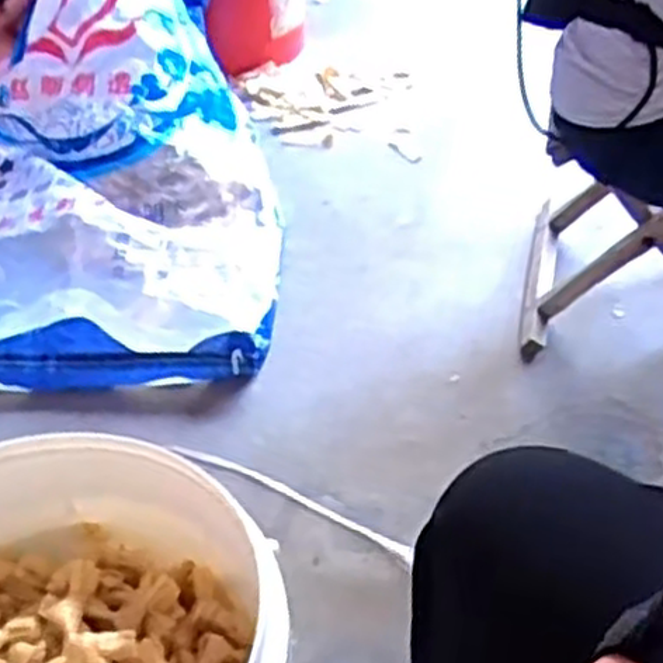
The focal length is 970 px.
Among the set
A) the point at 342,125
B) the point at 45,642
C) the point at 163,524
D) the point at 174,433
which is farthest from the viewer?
the point at 342,125

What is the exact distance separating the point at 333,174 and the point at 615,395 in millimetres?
604

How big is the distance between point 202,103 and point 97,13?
19.3 centimetres

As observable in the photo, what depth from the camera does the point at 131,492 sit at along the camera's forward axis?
0.692m

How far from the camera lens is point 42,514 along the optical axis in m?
0.718

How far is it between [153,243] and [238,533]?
2.167ft

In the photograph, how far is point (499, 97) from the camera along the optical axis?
135.4cm

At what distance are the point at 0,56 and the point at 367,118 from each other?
699 mm

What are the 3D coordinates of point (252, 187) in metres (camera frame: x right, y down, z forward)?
(-0.117, -0.213, 1.439)

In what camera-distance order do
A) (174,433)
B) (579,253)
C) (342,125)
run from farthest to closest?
1. (342,125)
2. (579,253)
3. (174,433)

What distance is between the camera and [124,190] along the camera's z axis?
138.3 cm

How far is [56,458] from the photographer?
68.0cm

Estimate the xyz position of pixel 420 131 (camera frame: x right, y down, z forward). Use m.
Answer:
(0.152, -0.339, 1.644)

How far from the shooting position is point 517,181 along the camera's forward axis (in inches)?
56.40

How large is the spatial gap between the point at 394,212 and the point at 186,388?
48.0 cm

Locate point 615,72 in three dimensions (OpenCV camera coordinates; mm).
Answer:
(255, -232, 865)

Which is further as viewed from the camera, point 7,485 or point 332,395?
point 332,395

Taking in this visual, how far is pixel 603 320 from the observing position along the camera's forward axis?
123.6 cm

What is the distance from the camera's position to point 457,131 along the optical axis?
1.465 meters

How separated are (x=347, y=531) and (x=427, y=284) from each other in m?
0.411

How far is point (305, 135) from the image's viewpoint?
1610 millimetres

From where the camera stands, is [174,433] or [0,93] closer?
[174,433]

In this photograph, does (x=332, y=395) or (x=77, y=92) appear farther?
(x=77, y=92)
